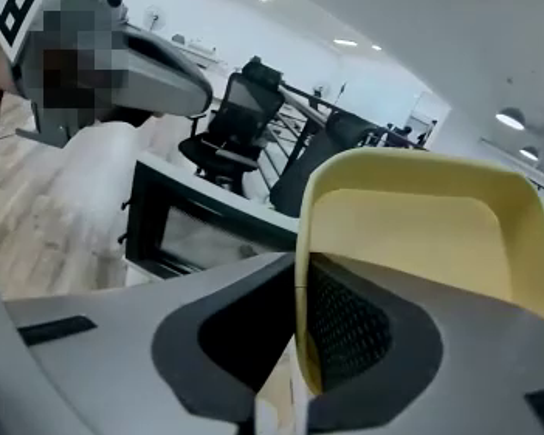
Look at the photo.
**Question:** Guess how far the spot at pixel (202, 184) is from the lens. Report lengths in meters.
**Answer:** Roughly 0.37m.

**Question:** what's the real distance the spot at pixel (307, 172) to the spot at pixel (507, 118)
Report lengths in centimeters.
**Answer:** Roughly 406cm.

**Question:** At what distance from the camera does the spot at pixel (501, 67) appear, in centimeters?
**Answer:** Roughly 246cm.

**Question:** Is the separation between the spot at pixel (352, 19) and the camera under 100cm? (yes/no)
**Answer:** No.

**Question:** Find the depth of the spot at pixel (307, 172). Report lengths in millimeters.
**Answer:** Roughly 1109mm.

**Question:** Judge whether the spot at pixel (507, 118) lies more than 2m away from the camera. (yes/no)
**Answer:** Yes.

